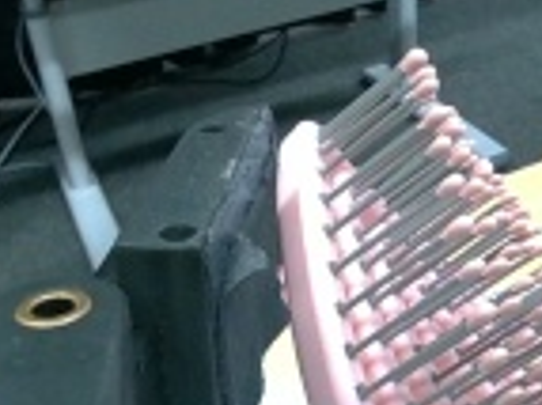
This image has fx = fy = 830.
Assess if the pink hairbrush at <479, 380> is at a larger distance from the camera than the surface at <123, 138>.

nope

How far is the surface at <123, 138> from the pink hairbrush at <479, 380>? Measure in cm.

approximately 187.0 cm

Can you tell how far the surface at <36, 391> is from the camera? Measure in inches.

approximately 2.7 in

